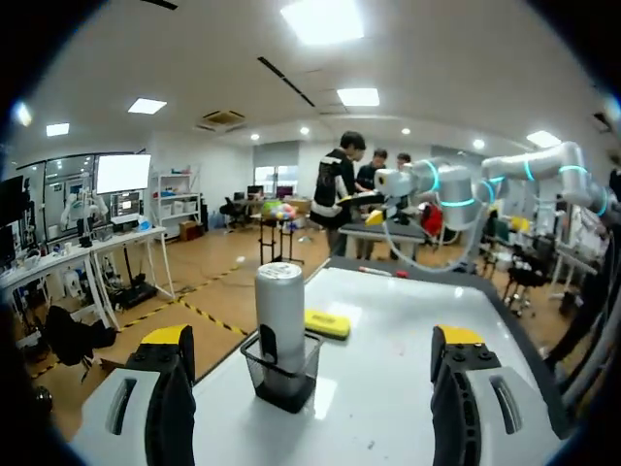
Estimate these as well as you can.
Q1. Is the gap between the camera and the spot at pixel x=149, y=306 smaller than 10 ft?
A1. yes

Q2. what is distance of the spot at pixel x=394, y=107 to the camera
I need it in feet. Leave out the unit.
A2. 9.3

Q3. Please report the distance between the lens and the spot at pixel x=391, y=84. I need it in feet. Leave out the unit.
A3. 7.0

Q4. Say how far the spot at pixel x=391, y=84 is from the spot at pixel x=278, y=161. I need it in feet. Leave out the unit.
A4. 11.8

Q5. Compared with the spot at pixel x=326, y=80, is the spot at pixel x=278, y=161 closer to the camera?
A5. no

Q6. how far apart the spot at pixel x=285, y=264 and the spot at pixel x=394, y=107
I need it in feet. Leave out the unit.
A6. 12.4

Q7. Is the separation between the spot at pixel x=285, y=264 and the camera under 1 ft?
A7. yes

